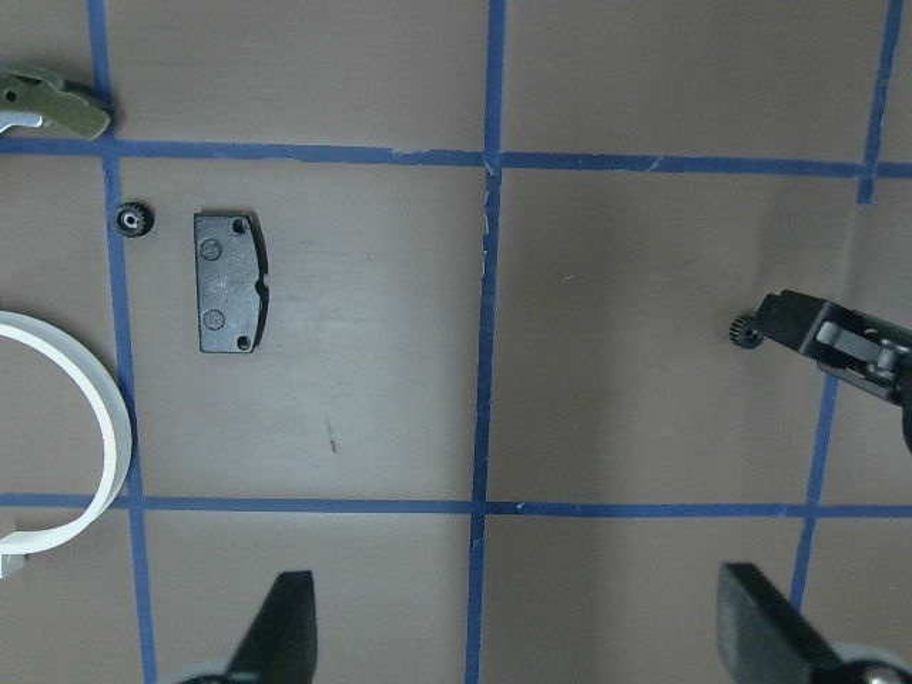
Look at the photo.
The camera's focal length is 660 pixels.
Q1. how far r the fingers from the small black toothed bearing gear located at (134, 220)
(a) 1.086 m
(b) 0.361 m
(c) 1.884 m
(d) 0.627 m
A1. (b) 0.361 m

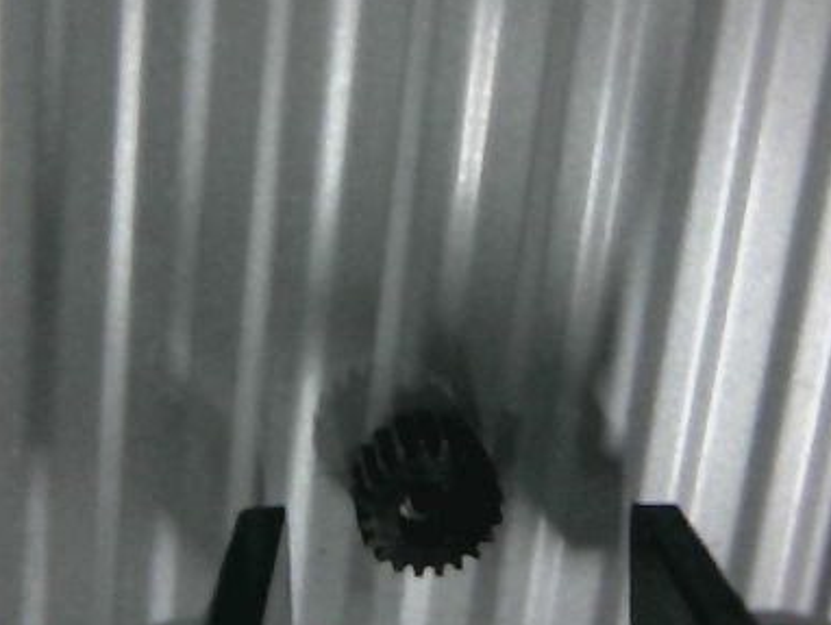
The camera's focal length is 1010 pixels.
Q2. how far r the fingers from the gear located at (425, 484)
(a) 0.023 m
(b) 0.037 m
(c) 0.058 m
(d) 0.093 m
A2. (a) 0.023 m

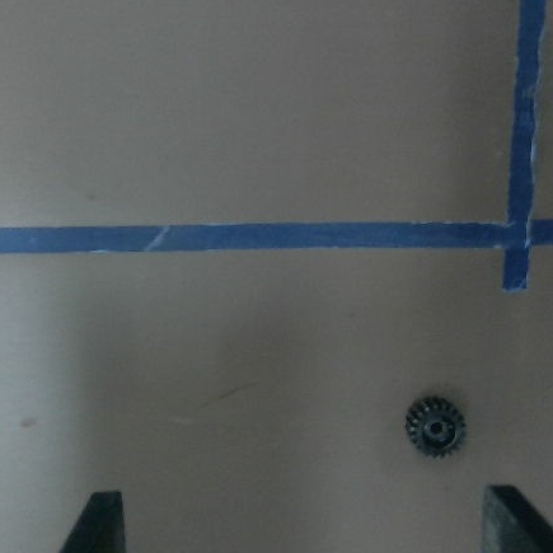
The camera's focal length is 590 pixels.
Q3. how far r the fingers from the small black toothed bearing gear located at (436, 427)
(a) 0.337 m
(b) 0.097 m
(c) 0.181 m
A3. (b) 0.097 m

